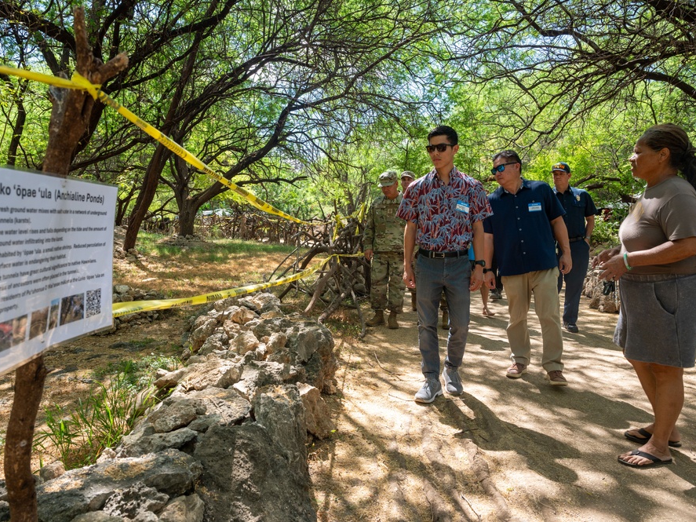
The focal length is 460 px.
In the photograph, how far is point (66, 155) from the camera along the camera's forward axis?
1.38 m

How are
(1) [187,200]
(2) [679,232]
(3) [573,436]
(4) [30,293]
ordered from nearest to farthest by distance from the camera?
1. (4) [30,293]
2. (2) [679,232]
3. (3) [573,436]
4. (1) [187,200]

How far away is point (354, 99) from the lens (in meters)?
7.28

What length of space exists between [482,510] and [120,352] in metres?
4.06

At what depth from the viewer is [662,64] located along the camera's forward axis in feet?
20.8

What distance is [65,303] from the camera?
1.34 metres

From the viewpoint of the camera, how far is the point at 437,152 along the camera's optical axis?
340 centimetres

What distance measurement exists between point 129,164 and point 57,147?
48.9ft

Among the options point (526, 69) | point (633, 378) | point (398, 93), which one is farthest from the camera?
point (398, 93)

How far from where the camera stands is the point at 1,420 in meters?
3.27

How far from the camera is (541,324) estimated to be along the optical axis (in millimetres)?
4022

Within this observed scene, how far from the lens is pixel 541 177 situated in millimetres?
11491

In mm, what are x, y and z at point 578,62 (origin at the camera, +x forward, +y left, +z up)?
(5272, -2580, 2224)

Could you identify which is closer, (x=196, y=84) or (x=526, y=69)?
(x=526, y=69)

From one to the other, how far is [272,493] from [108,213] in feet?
4.52

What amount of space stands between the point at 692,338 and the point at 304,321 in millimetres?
2930

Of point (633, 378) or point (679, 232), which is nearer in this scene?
point (679, 232)

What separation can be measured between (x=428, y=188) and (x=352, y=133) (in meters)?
5.18

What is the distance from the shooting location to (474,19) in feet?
20.2

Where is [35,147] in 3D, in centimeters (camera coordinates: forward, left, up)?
(978, 678, 245)

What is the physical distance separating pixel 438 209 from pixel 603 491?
202 centimetres

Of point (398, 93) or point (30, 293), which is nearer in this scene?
point (30, 293)

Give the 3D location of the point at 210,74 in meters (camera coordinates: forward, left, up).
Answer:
(8.69, 2.61, 3.54)
